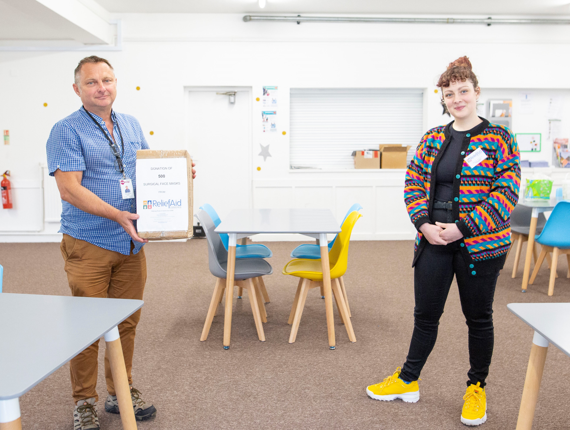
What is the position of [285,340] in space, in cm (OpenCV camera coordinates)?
(0, 81, 268)

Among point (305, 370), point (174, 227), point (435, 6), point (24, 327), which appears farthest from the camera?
point (435, 6)

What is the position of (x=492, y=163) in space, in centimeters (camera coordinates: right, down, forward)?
(81, -20, 163)

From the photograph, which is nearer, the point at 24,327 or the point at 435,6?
the point at 24,327

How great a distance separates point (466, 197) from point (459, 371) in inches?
43.5

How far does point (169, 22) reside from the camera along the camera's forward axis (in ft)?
18.9

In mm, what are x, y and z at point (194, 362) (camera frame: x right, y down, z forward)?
(-520, 841, 2389)

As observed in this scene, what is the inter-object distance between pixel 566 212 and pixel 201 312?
119 inches

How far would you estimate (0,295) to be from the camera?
144 cm

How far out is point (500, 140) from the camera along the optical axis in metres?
1.63

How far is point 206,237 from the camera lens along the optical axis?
258 cm

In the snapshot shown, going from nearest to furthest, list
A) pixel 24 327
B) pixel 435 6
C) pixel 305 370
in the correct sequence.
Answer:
pixel 24 327 → pixel 305 370 → pixel 435 6

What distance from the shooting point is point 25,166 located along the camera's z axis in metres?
5.93

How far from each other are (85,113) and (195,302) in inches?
79.8

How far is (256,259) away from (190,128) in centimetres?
371

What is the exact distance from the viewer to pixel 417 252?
1828 mm

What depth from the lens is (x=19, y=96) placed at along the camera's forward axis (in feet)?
19.1

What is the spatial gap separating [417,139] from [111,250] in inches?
215

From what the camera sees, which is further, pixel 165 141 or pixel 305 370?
pixel 165 141

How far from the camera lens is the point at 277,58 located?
585 centimetres

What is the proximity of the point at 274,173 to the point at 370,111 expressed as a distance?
1.71m

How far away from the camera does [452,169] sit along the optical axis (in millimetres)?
1686

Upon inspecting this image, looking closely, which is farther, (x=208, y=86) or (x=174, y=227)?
(x=208, y=86)
